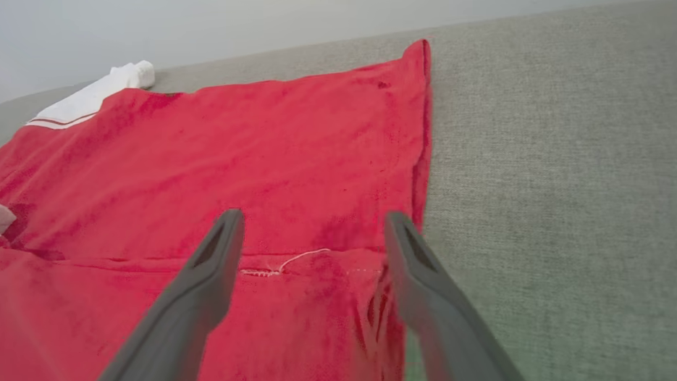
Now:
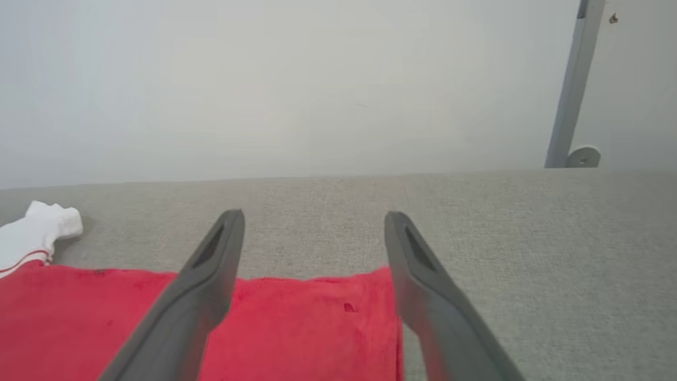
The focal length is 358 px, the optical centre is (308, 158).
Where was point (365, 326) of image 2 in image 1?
hidden
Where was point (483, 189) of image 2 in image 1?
[590, 35]
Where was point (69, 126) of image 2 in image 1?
[93, 11]
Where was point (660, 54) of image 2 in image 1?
out of view
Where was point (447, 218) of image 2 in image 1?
[533, 81]
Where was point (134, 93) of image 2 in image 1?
out of view
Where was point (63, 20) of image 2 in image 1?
out of view
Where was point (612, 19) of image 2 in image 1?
out of view
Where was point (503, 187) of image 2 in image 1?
[623, 31]
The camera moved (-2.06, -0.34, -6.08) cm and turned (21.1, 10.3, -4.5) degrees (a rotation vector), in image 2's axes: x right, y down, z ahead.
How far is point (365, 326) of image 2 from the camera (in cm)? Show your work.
Same point in image 1: hidden, so can't triangulate
Estimated depth ~ 20.7 cm
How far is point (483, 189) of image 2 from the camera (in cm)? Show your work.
Same point in image 1: (590, 35)
Lens distortion: too large to triangulate
Estimated depth ~ 30.7 cm
